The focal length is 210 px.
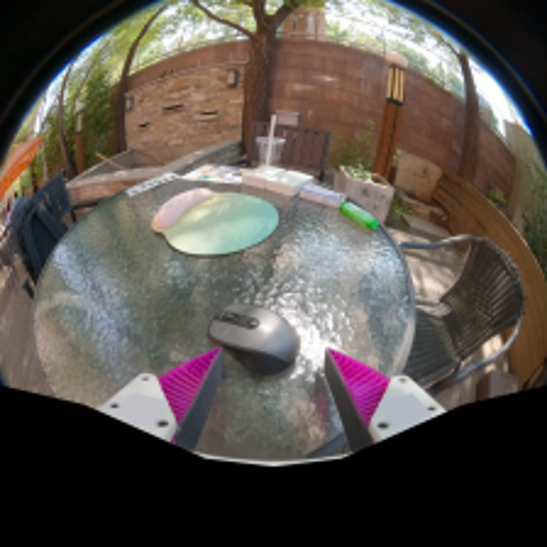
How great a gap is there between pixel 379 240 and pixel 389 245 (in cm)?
2.2

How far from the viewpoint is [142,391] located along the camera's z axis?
78 mm

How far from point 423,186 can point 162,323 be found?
152.98 inches

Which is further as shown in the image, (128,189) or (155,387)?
(128,189)

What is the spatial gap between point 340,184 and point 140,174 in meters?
1.846

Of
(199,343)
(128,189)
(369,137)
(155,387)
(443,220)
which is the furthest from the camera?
(369,137)

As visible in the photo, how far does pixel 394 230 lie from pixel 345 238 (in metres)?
2.024

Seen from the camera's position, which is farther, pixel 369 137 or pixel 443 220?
pixel 369 137

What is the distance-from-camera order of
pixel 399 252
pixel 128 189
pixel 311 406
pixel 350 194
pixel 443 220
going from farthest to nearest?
pixel 443 220, pixel 350 194, pixel 128 189, pixel 399 252, pixel 311 406

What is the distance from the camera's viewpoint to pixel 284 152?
1.157m

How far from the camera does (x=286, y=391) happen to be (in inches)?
6.94

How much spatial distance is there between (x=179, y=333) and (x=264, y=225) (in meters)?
0.239

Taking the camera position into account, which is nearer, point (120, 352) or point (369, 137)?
point (120, 352)

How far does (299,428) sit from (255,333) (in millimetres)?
102

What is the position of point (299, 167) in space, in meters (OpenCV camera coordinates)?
(0.154, -0.641, 1.183)

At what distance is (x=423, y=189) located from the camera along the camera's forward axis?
106.07 inches

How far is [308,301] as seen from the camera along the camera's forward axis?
260mm

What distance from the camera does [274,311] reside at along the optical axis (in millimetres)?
246

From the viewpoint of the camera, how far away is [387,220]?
2144 mm

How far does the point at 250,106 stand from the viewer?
2353mm

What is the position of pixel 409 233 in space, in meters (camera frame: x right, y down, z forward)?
(1.510, -0.442, 2.013)

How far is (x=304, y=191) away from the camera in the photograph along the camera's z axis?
0.483m

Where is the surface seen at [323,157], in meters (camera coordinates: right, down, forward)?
(0.293, -0.679, 1.105)
